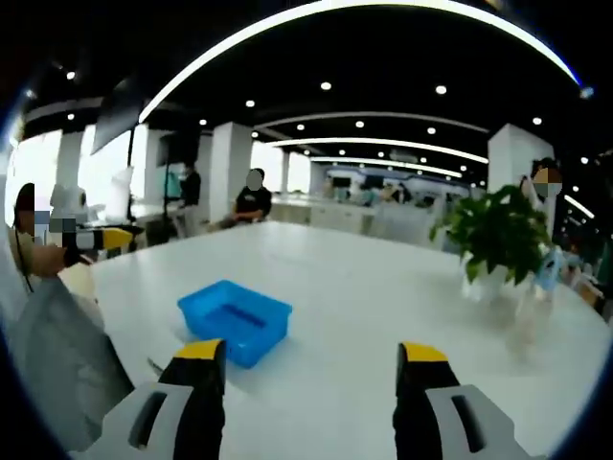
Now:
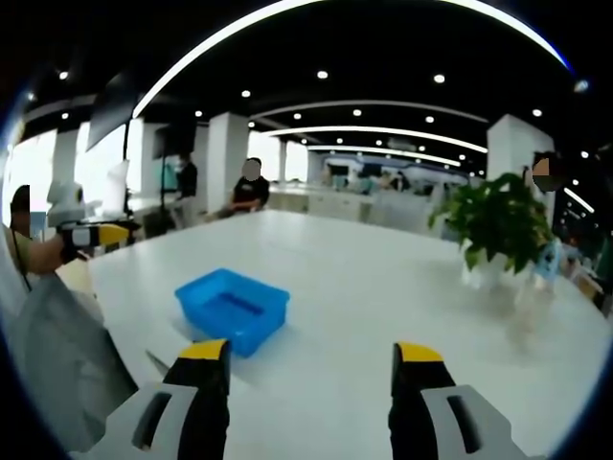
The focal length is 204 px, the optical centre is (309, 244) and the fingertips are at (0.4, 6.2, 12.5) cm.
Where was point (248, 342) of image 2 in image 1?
[250, 354]
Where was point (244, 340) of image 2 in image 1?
[246, 352]
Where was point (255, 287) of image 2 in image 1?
[257, 300]
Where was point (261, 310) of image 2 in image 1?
[264, 322]
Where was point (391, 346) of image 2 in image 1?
[396, 346]
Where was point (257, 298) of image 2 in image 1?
[259, 310]
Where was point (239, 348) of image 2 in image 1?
[241, 359]
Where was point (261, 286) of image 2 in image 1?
[264, 298]
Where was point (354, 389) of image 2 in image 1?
[356, 399]
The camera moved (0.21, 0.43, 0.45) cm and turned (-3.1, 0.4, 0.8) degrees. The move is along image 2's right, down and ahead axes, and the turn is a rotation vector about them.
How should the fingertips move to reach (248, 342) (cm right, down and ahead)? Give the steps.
Same point in image 1: (250, 354)
Lens distortion: too large to triangulate
Depth ≈ 23.8 cm
Right of the camera ≈ -8.0 cm
Down from the camera ≈ 12.9 cm
From the fingertips = (right, down, depth) - fingertips = (-8.0, 12.9, 23.8) - (0.4, 6.2, 12.5) = (-8.4, 6.7, 11.3) cm
Between the fingers? no
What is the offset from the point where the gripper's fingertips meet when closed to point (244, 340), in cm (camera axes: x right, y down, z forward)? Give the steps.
Same point in image 1: (246, 352)
Lens distortion: too large to triangulate
Depth ≈ 22.9 cm
Right of the camera ≈ -8.2 cm
Down from the camera ≈ 12.2 cm
From the fingertips = (right, down, depth) - fingertips = (-8.2, 12.2, 22.9) - (0.4, 6.2, 12.5) = (-8.6, 6.0, 10.4) cm
Between the fingers? no
